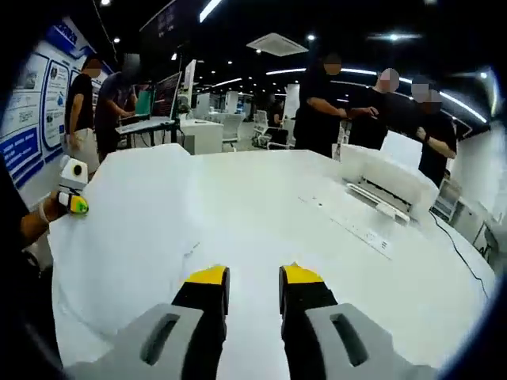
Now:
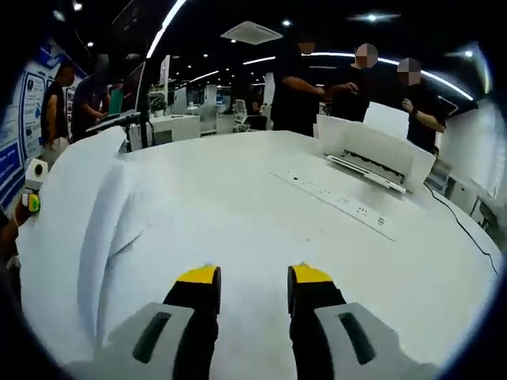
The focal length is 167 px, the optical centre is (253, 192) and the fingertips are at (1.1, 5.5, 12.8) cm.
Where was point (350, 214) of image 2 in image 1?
[359, 236]
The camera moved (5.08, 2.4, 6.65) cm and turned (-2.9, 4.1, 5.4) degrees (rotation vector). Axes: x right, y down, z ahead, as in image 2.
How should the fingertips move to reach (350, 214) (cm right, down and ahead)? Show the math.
Match in image 1: (359, 236)
Lens distortion: too large to triangulate
Depth ≈ 24.8 cm
Right of the camera ≈ 16.5 cm
Down from the camera ≈ 3.7 cm
From the fingertips = (right, down, depth) − fingertips = (16.5, 3.7, 24.8) − (1.1, 5.5, 12.8) = (15.4, -1.8, 12.0) cm
Between the fingers? no
